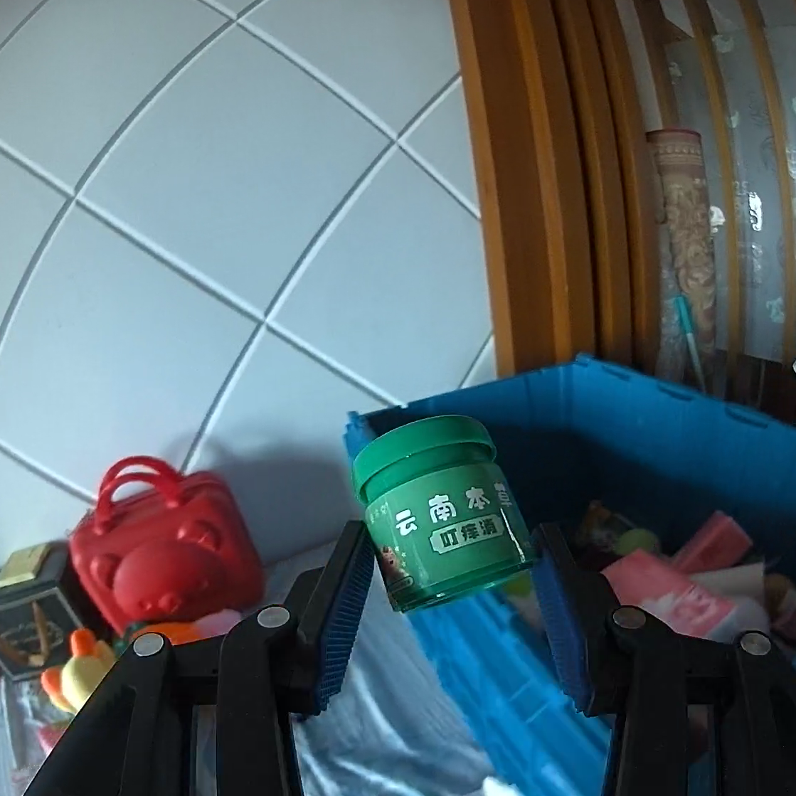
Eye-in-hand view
gripper aperture needed for the green jar?
A: 0.8 cm
B: 3.4 cm
C: 1.3 cm
D: 2.1 cm
B
Could you tell me how far apart the crate at column 582, row 431 and the green jar at column 444, row 518 really are?
A: 46.4 cm
B: 95.1 cm
C: 66.4 cm
D: 136.3 cm
C
